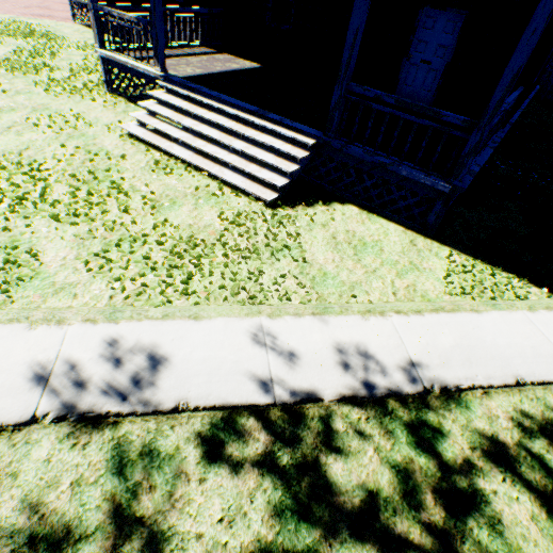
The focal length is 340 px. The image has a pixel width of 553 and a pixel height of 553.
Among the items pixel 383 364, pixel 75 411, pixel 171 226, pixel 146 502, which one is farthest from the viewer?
pixel 171 226

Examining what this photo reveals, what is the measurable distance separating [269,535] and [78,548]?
1.41 metres

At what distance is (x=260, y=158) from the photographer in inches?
268

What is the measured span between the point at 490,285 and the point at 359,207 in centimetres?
280

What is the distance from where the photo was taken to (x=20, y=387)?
3.28m

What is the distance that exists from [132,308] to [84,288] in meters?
0.78

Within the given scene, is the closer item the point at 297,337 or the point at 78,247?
the point at 297,337

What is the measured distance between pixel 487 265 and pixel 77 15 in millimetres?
21455

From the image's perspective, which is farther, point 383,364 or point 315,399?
point 383,364

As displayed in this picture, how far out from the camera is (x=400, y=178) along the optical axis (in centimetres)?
645

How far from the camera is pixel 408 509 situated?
2955 millimetres

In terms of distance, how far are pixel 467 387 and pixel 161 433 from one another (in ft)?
11.2

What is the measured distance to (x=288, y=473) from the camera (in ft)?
9.96

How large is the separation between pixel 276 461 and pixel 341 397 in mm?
985

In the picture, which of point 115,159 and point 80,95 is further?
point 80,95

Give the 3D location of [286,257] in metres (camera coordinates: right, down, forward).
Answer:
(0.16, -0.30, 5.42)

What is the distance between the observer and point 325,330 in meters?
4.34

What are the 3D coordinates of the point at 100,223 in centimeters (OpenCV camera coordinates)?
(-283, -86, 550)

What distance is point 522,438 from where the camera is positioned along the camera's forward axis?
361 cm

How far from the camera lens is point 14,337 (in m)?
3.67

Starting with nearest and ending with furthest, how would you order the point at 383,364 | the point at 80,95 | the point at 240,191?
the point at 383,364 → the point at 240,191 → the point at 80,95

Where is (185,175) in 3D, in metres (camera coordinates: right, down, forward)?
(-1.87, -2.10, 7.08)

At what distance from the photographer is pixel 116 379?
3469 millimetres
